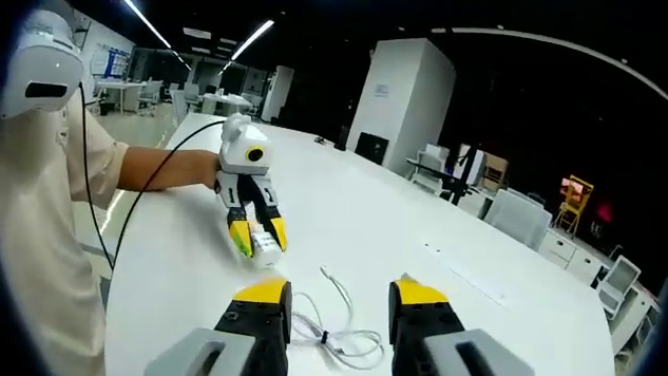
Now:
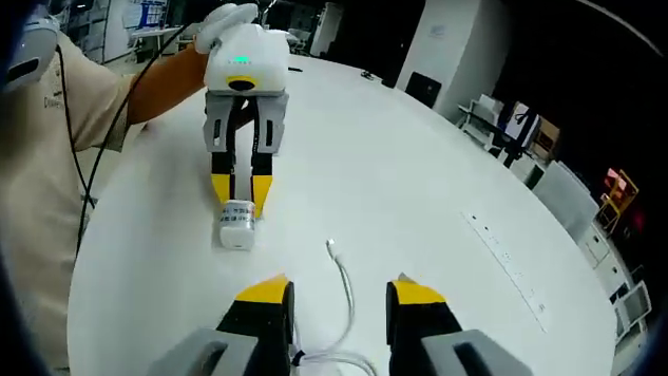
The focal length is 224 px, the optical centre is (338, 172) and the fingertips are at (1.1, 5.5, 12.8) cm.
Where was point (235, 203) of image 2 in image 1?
[262, 234]
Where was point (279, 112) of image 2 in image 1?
[268, 183]
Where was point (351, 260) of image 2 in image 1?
[344, 278]
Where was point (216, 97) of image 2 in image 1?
[227, 174]
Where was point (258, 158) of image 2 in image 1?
[267, 209]
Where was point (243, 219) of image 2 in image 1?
[272, 243]
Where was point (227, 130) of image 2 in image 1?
[237, 193]
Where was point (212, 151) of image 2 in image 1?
[230, 206]
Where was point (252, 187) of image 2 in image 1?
[272, 226]
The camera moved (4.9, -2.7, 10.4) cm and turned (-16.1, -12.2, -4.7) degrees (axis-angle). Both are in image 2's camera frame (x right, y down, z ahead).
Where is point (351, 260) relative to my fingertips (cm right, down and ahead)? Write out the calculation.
In image 1: (344, 278)
Lens distortion: too large to triangulate
Depth by eye ≈ 22.7 cm
Right of the camera ≈ 1.4 cm
Down from the camera ≈ 9.4 cm
Offset = (right, down, depth) - fingertips = (1.4, 9.4, 22.7) - (1.1, 5.5, 12.8) = (0.3, 3.9, 9.9) cm
Between the fingers? no
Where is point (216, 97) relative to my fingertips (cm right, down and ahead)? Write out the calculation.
In image 1: (227, 174)
Lens distortion: too large to triangulate
Depth by eye ≈ 18.8 cm
Right of the camera ≈ -12.0 cm
Down from the camera ≈ -7.4 cm
Offset = (right, down, depth) - fingertips = (-12.0, -7.4, 18.8) - (1.1, 5.5, 12.8) = (-13.1, -12.9, 6.0) cm
Between the fingers? no
